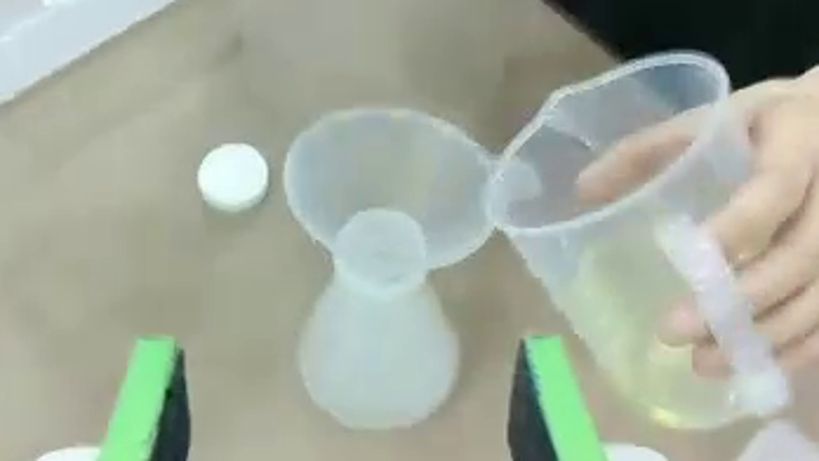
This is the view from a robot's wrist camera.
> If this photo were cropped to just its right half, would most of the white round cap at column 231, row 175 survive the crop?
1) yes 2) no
2) no
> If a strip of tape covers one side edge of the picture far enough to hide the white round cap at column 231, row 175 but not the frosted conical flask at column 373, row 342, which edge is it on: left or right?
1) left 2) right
1) left
